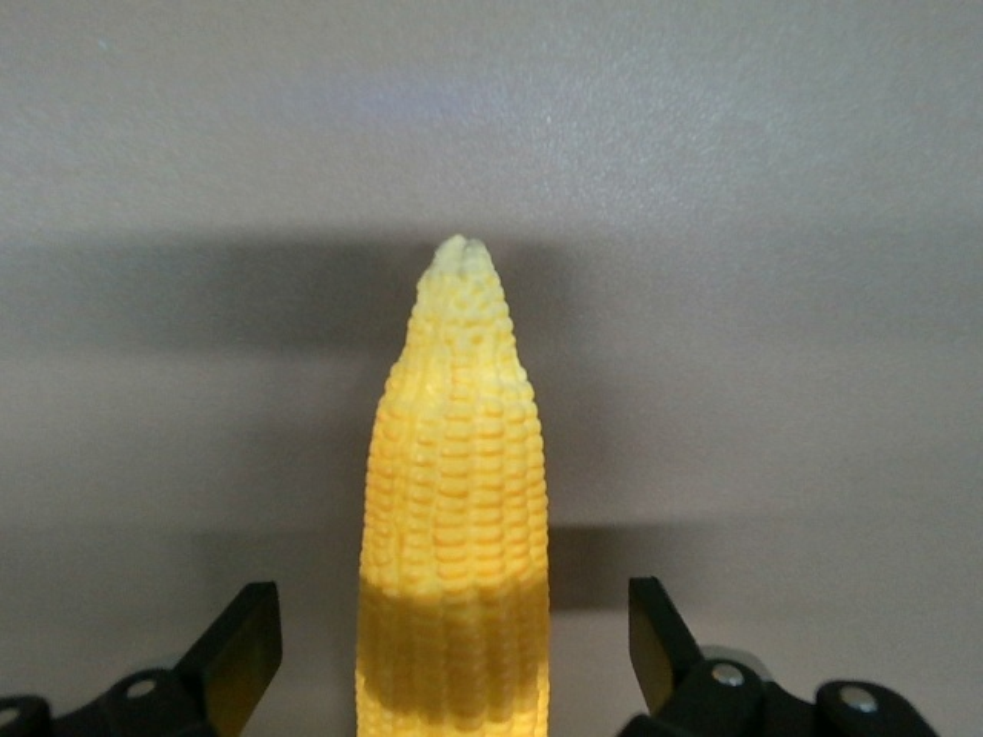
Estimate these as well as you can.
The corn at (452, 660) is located 0.039 metres from the end effector's fingertips.
